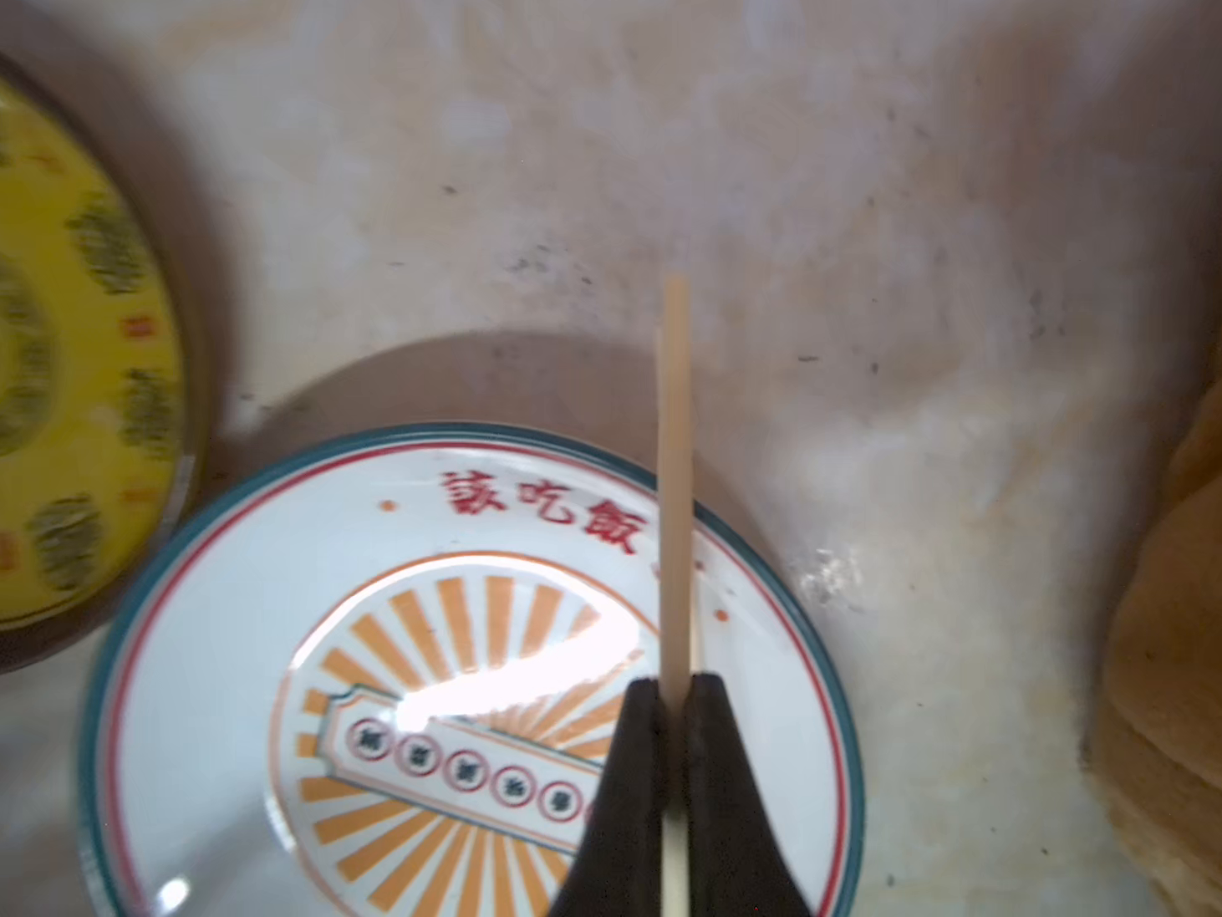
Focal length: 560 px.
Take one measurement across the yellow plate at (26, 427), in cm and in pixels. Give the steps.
Physical size ≈ 13.1 cm
Edge pixels: (30, 85), (30, 626)
Size in pixels = 626 − 85 = 541 px
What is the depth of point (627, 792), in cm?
7.2
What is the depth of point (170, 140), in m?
0.146
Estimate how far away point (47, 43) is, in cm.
14.2
